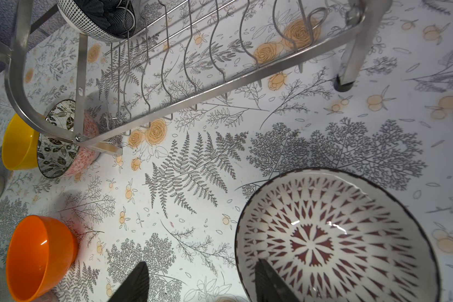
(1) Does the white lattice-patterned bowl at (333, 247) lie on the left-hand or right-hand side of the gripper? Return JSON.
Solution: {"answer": "right"}
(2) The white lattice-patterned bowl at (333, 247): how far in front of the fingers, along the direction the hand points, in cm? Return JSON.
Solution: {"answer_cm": 5.2}
